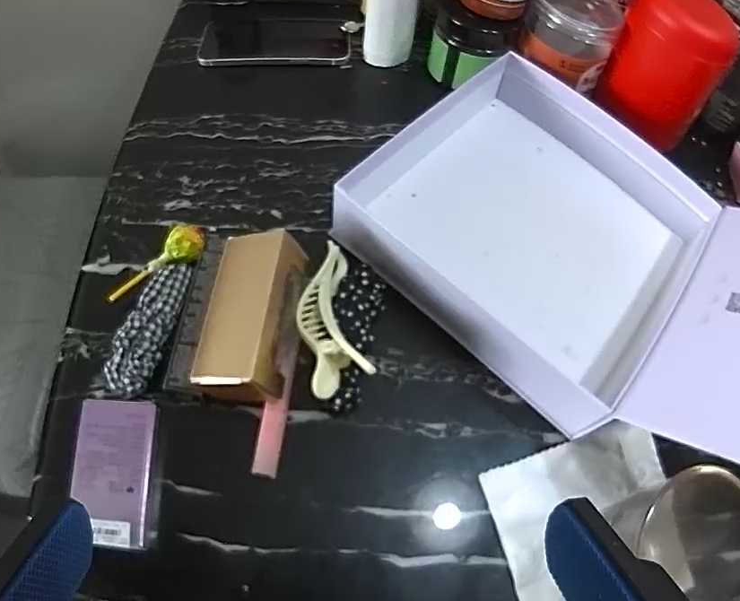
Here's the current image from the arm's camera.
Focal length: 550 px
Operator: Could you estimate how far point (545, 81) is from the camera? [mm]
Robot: I'd estimate 422 mm.
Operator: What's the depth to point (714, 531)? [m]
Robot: It's 0.259 m away.
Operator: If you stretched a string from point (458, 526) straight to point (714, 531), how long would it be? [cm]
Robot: 16.0 cm or so.
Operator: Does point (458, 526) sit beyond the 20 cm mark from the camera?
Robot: yes
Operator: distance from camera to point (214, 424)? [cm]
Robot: Estimated at 32.6 cm.
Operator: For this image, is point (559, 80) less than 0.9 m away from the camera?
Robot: yes
